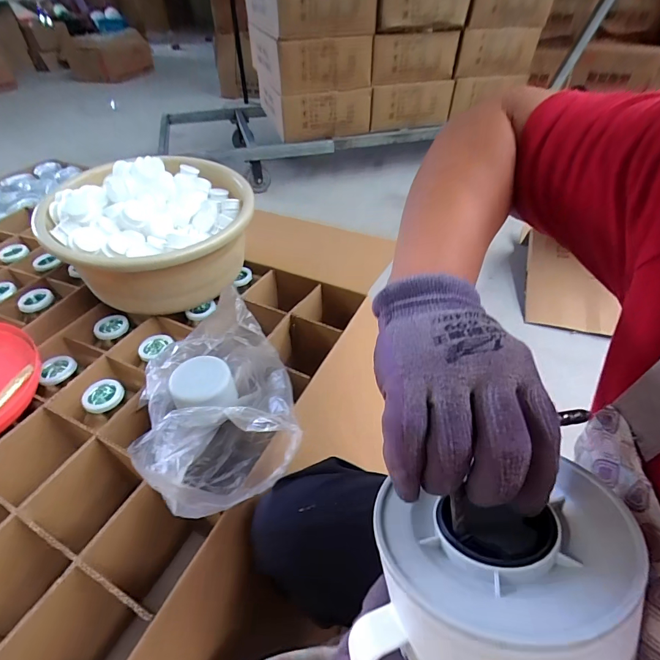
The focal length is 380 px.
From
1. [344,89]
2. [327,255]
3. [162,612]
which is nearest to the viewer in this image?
[162,612]

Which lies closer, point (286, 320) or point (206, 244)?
point (206, 244)

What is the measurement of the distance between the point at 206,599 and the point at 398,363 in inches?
15.00

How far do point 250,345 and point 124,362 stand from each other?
223 millimetres

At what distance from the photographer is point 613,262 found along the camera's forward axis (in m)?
0.254

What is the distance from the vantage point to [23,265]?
34.98 inches

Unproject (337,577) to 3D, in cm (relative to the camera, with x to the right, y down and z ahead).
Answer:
(0.7, 25.6, 39.5)

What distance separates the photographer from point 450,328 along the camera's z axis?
207 mm

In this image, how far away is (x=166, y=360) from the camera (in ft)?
1.863

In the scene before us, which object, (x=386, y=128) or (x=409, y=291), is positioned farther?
(x=386, y=128)

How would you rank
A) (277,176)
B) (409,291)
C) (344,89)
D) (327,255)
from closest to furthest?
1. (409,291)
2. (327,255)
3. (344,89)
4. (277,176)

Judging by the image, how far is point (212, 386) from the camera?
1.739 ft

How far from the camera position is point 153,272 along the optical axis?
621mm

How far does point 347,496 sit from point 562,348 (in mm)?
1107

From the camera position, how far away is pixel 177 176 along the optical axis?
80.4cm

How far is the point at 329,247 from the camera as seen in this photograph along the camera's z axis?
96.9cm

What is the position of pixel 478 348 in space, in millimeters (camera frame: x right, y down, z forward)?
(75, 9, 193)

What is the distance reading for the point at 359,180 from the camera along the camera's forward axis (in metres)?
2.109

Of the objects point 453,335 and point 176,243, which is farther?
point 176,243

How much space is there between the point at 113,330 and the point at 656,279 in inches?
30.90

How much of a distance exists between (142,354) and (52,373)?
5.87 inches

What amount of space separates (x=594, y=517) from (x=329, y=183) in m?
2.139

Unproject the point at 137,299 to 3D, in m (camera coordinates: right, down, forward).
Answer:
(-0.341, -0.054, 0.677)
